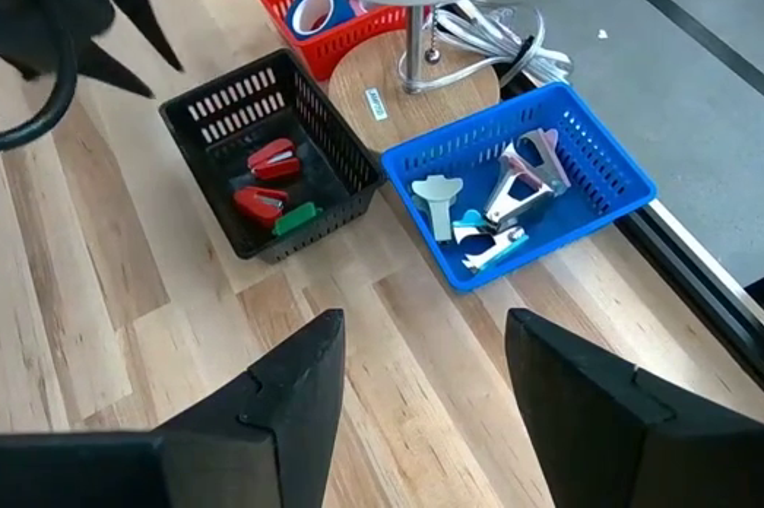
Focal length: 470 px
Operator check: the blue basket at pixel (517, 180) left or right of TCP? right
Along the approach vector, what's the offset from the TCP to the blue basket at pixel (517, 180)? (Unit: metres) approx. 0.266 m
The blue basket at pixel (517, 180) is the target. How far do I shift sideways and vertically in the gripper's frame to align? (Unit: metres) right by 0.090 m, down by 0.026 m
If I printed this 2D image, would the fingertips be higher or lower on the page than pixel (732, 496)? higher
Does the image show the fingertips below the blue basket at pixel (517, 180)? yes
